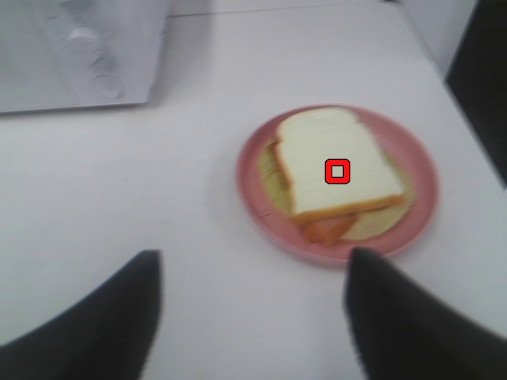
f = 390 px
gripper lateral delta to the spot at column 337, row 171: 3.4 inches right.
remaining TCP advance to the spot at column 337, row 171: 10.2 inches.
